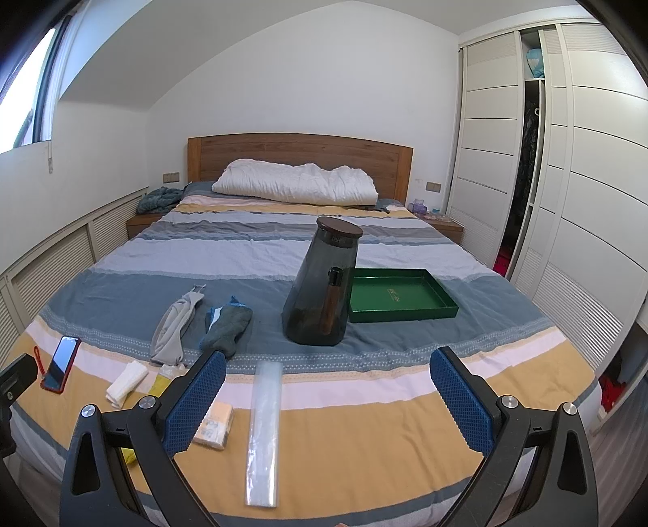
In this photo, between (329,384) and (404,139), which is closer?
(329,384)

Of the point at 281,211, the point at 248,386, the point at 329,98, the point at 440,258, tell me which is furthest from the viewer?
the point at 329,98

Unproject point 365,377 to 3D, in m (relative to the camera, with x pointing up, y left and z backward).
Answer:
(-0.157, -0.061, -0.394)

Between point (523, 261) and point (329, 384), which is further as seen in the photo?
point (523, 261)

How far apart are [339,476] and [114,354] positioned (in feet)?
1.371

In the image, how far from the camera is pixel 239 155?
1646 millimetres

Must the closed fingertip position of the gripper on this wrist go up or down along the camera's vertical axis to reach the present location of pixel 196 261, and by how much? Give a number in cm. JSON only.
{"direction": "up", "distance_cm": 9.1}

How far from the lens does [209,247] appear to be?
768 millimetres

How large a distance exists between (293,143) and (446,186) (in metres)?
1.355

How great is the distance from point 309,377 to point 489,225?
1.861 m

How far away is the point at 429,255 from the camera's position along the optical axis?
94.4 cm

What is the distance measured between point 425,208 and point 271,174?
50.51 inches

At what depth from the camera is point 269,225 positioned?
3.446 feet

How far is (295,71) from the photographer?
142.5 cm

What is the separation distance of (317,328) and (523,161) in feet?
6.006

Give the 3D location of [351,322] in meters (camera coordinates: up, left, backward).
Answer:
(-0.085, -0.049, -0.512)

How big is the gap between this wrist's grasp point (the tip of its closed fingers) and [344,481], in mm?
236

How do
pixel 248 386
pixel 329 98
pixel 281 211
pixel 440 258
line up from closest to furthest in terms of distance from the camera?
1. pixel 248 386
2. pixel 440 258
3. pixel 281 211
4. pixel 329 98

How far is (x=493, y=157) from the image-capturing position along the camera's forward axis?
148.3cm

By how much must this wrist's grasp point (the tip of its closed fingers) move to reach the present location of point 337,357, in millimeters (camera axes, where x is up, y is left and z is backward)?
(-96, -16, -297)

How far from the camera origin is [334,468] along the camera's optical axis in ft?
0.834

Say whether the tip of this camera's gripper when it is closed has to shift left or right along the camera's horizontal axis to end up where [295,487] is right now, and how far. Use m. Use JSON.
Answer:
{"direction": "left", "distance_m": 0.039}

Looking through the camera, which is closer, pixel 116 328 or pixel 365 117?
pixel 116 328

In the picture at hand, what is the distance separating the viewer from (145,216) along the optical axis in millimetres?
1403

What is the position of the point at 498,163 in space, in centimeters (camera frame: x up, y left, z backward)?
(86.3, -126.4, -144.7)

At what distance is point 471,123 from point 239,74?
187.7cm

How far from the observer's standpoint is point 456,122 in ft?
5.695
